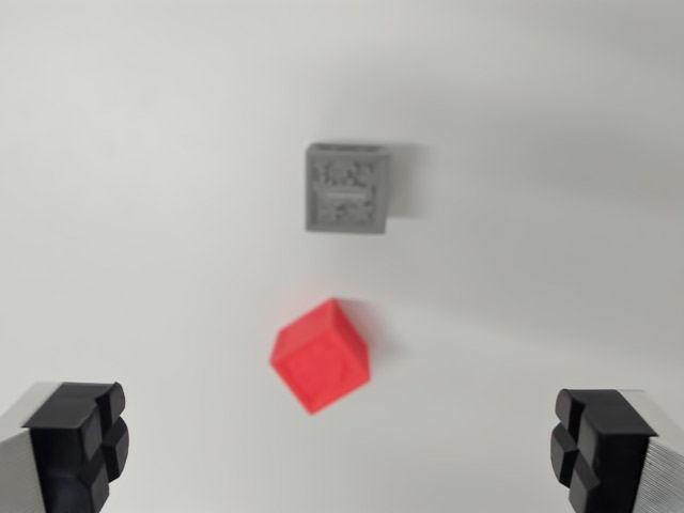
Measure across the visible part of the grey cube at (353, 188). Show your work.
True size ≈ 5.3 cm
Edge pixels: (306, 186), (386, 190)
Size in pixels = √((386 − 306)² + (190 − 186)²) = 80 px
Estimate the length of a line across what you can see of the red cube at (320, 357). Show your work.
True size ≈ 6.9 cm
Edge pixels: (297, 321), (344, 395)
Size in pixels = √((344 − 297)² + (395 − 321)²) = 88 px
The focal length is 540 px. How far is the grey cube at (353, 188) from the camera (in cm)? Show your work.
Distance = focal length × true size ÷ size in pixels = 540 × 5.3 ÷ 80 = 35.8 cm
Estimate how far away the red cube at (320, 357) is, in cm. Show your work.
Distance = focal length × true size ÷ size in pixels = 540 × 6.9 ÷ 88 = 42.3 cm
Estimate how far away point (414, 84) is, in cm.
38.7
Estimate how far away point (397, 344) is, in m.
0.445
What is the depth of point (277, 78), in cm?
38.6
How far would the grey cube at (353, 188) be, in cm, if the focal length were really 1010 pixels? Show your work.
Distance = focal length × true size ÷ size in pixels = 1010 × 5.3 ÷ 80 = 66.9 cm
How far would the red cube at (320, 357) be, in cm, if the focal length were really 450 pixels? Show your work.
Distance = focal length × true size ÷ size in pixels = 450 × 6.9 ÷ 88 = 35.3 cm
